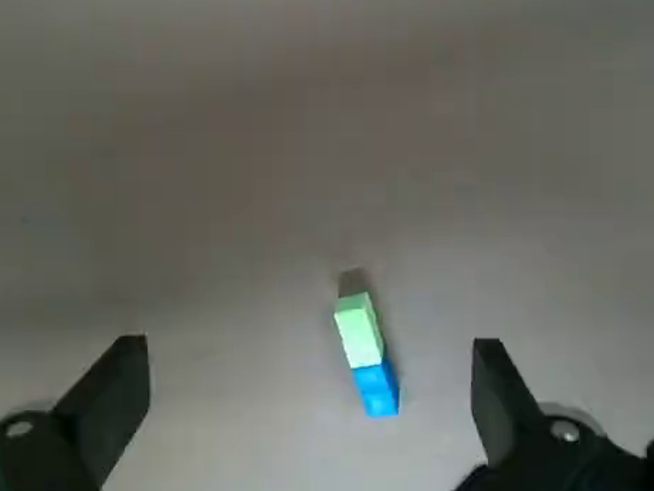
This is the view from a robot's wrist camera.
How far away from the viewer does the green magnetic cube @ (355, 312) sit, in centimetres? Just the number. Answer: 33.2
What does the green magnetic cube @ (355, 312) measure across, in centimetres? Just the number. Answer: 2.3
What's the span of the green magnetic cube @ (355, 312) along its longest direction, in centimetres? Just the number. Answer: 4.3
